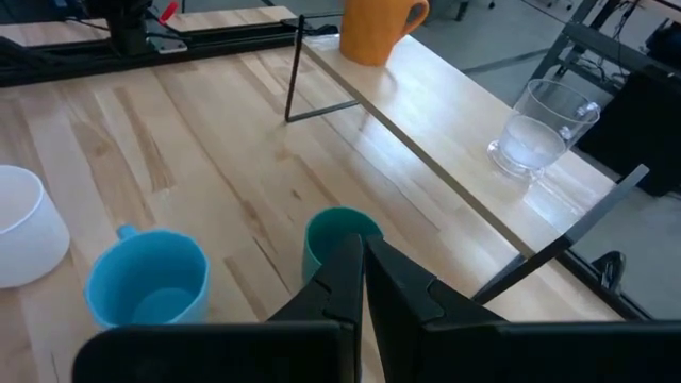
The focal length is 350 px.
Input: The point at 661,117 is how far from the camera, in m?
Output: 2.039 m.
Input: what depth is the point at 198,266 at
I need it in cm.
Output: 30.9 cm.
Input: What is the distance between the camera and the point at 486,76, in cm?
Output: 283.1 cm.
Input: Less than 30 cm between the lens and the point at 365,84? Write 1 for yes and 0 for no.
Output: 0
